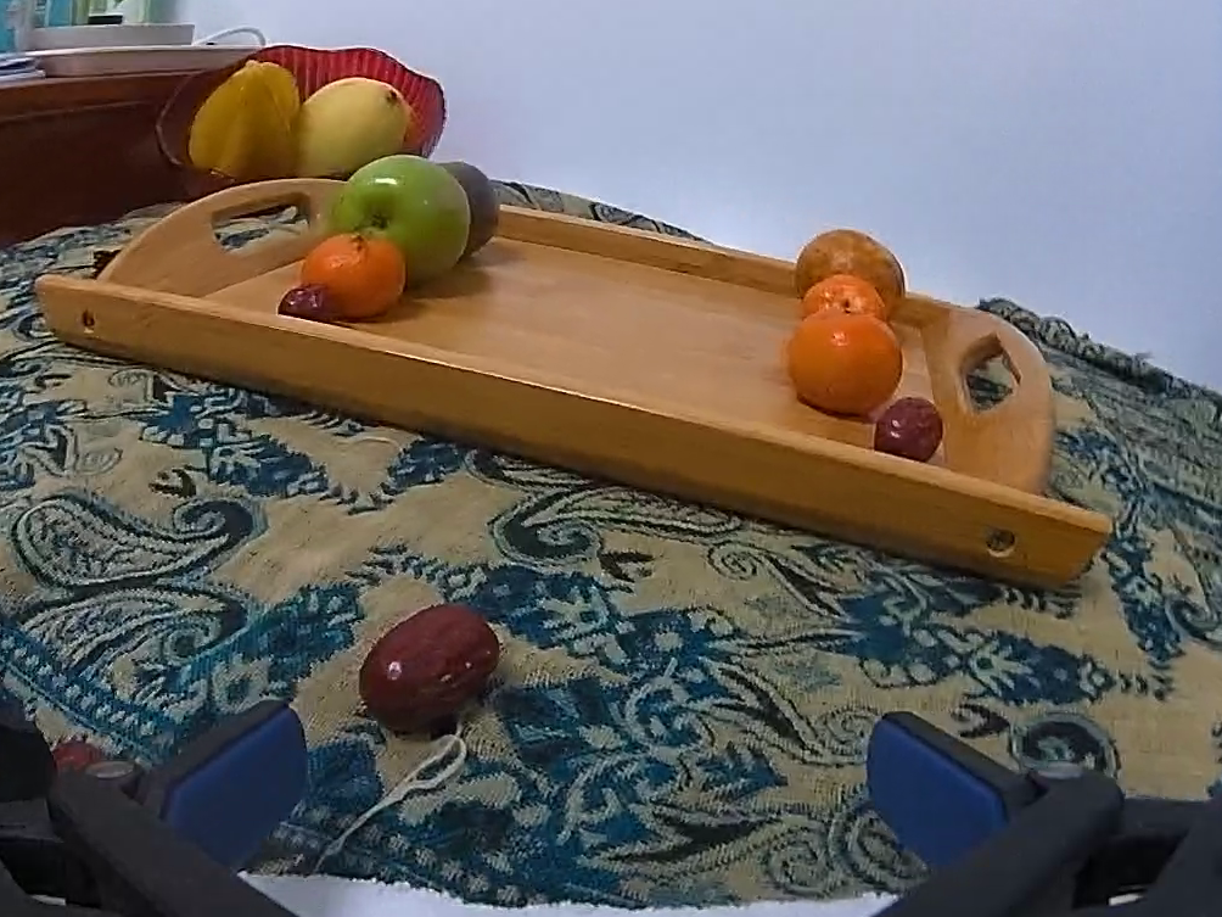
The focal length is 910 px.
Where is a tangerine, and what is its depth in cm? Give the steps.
Location: (846, 363)
Edges: (786, 352), (900, 374)
Span in pixels = √((900 - 786)² + (374 - 352)²) = 116 px
Physical span ≈ 4.1 cm
Depth = focal length × physical span / span in pixels = 910 × 4.1 / 116 = 32.2 cm
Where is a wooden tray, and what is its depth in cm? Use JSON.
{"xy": [583, 346], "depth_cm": 34.1}
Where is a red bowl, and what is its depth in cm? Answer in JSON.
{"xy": [177, 127], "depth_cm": 58.1}
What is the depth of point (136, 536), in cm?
22.0
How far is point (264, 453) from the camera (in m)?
0.261
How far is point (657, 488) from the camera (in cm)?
26.3
